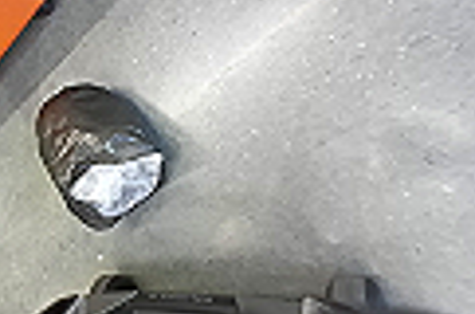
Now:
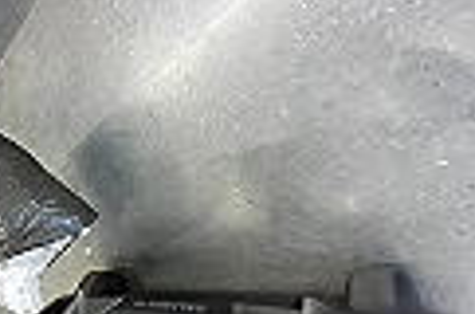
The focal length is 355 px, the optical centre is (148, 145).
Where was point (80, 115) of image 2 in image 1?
hidden
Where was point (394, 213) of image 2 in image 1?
[369, 234]
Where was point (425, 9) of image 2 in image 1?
[395, 78]
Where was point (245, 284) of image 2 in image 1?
[242, 292]
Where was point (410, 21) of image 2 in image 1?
[384, 85]
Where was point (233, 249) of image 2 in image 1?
[235, 260]
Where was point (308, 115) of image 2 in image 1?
[305, 150]
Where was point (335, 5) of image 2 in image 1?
[331, 68]
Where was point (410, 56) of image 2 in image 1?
[383, 111]
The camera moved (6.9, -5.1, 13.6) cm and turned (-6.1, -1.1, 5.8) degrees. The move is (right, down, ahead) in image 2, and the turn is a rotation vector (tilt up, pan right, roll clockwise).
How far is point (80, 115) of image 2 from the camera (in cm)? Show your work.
Same point in image 1: hidden, so can't triangulate
Depth ≈ 86.1 cm
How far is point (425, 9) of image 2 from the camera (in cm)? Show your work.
Same point in image 1: (395, 78)
Lens distortion: small
Without the rotation = (395, 78) rotated by (6.1, 1.1, -5.8) degrees = (403, 10)
Parallax in x = 403 - 425 = -22 px
Pixels from centre = 403 - 148 = 255 px
Depth = (focal length * move right - pixels from centre * move ahead) / parallax = (355 * 6.9 - 255 * 13.6) / (-22) = (2449.5 - 3468) / (-22) = -1018.5 / (-22) = 46.3 cm
